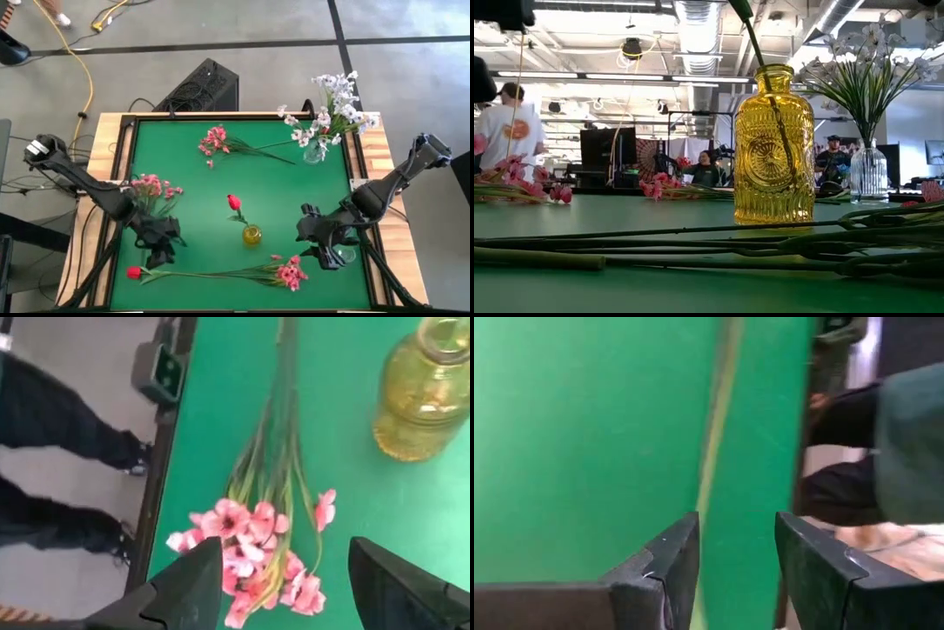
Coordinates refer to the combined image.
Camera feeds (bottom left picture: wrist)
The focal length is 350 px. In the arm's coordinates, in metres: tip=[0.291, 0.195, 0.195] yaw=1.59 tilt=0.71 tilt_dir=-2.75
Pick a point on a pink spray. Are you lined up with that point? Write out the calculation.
Pink spray: pixel (255, 548)
Going straight down, the gripper lands at: (337, 580)
Error right in the picture ≈ -0.054 m
Error up in the picture ≈ 0.021 m
Picture right, in the arm's axes = (cos(yaw), sin(yaw)) = (cos(1.59), sin(1.59)) = (-0.019, 1.000)
Picture up, in the arm's axes = (-sin(yaw), cos(yaw)) = (-1.000, -0.019)
Move = error right × picture right + error up × picture up = -0.054 × (-0.019, 1.000) + 0.021 × (-1.000, -0.019) = (-0.020, -0.054) m
Target = tip + move = (0.291, 0.195) + (-0.020, -0.054) = (0.271, 0.141) m
Length of the move = √((-0.020)² + (-0.054)²) = 0.058 m
Lined up (within 0.02 m)? 0.058 ≥ 0.02, so no
